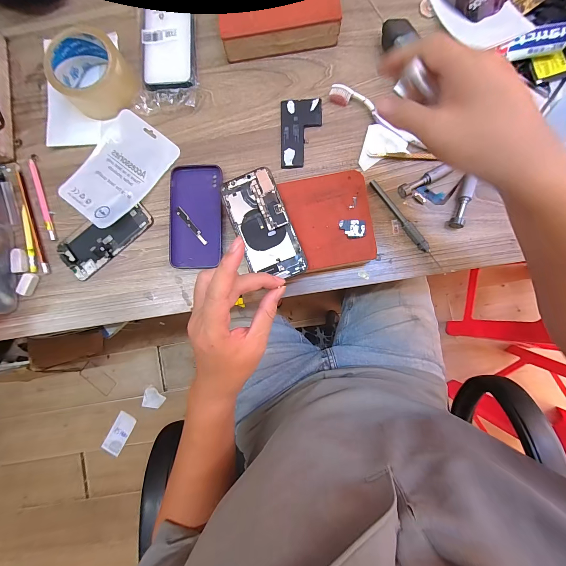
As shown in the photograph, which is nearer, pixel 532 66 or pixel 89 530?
pixel 532 66

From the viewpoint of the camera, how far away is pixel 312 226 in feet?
1.117

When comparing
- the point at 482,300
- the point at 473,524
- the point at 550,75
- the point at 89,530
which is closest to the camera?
the point at 473,524

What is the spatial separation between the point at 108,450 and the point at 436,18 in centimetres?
156.5

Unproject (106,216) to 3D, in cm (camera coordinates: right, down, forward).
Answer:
(-24.6, -9.3, 38.1)

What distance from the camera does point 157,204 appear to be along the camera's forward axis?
1.286ft

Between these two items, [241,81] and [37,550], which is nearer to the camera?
[241,81]

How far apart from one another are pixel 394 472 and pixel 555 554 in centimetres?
9.8

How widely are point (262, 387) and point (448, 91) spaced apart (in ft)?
1.558

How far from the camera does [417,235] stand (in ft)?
1.181

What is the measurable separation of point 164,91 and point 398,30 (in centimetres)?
32.6

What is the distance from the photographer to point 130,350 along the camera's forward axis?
3.736ft

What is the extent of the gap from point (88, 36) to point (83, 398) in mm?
1311

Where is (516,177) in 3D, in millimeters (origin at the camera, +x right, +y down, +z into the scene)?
(178, -81, 208)

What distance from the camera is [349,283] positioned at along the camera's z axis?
371 millimetres

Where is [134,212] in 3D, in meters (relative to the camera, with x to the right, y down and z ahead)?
(-0.211, -0.100, 0.389)

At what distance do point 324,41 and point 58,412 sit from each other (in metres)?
1.499

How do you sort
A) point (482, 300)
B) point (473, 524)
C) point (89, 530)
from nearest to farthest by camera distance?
point (473, 524) → point (482, 300) → point (89, 530)

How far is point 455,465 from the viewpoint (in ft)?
0.754

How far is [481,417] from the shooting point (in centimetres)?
91.1

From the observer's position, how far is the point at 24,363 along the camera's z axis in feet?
2.890

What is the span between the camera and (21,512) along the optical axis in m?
1.100

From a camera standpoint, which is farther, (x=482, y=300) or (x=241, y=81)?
(x=482, y=300)
